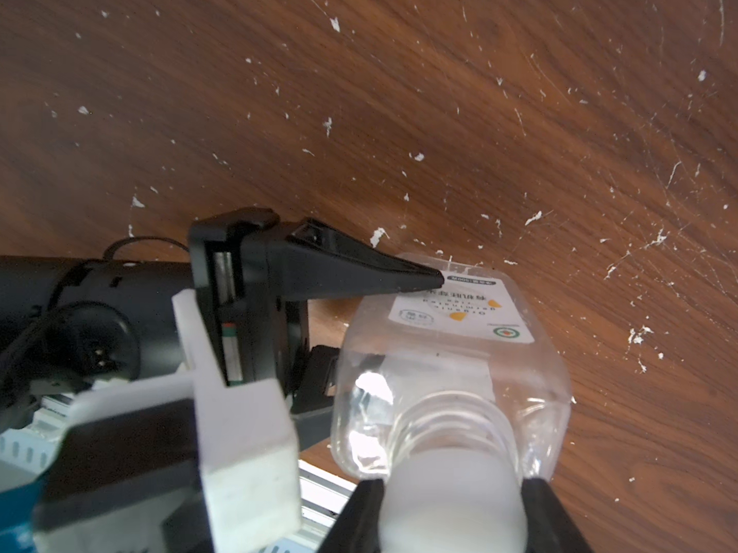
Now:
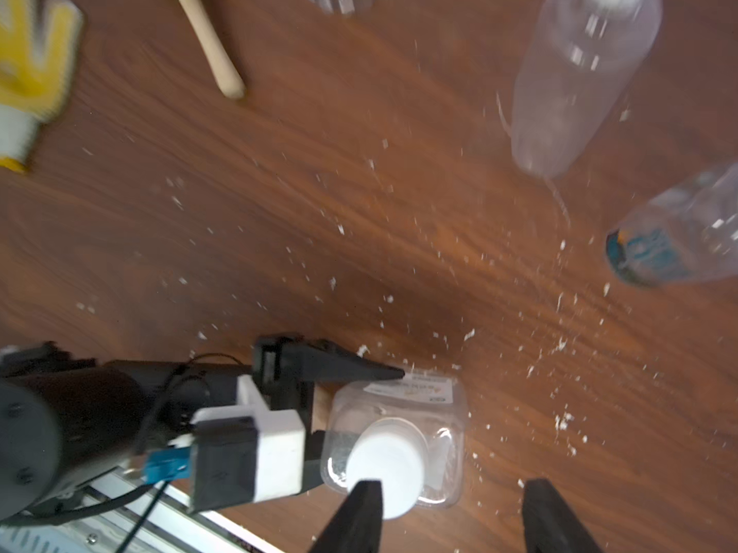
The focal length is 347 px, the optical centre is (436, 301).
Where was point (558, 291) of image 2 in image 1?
[674, 156]
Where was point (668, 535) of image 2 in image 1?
[725, 454]
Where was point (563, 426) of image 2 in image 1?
[637, 340]
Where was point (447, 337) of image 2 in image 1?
[501, 220]
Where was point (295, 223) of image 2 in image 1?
[256, 8]
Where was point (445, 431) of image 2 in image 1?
[537, 402]
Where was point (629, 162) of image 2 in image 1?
out of view
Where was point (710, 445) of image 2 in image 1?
out of view
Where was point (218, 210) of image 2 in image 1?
out of view
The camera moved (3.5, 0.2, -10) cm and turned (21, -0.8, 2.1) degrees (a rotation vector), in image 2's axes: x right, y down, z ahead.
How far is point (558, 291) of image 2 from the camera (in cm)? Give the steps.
Match in image 1: (674, 156)
Lens distortion: small, but non-square pixels can throw off triangulation
Depth by eye ≈ 33.6 cm
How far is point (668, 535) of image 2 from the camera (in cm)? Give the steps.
Match in image 1: (725, 454)
Lens distortion: small, but non-square pixels can throw off triangulation
Depth by eye ≈ 33.2 cm
